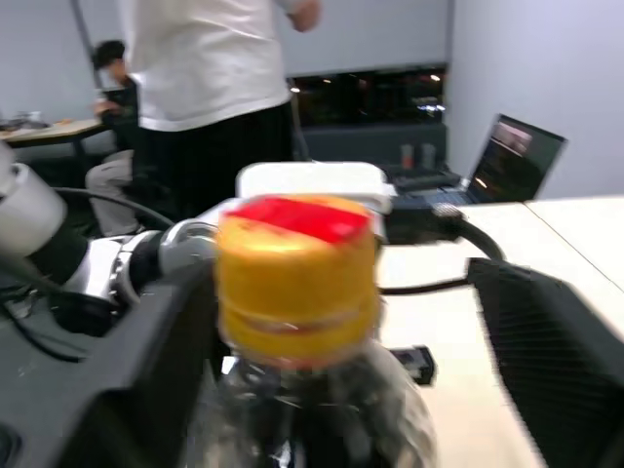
What's the 3D distance pixel (96, 296) to pixel (73, 295), in millimeters? -> about 16 mm
Relative to the camera, is pixel (587, 415) nearer than pixel (73, 295)? -> yes
Am I right that pixel (96, 296) is closer to the camera than pixel (157, 405), or not? -> no
What's the camera depth reading for pixel (163, 303), in millimeters? -> about 69 mm
Give me the range from the camera to pixel (234, 323). In millimeters, please. -> about 74 mm
I'd like the distance from the camera to pixel (517, 281). In millimeters, please. -> about 80 mm
What's the length of the vector from pixel (157, 405) to pixel (517, 281), in millimeters? -> about 73 mm
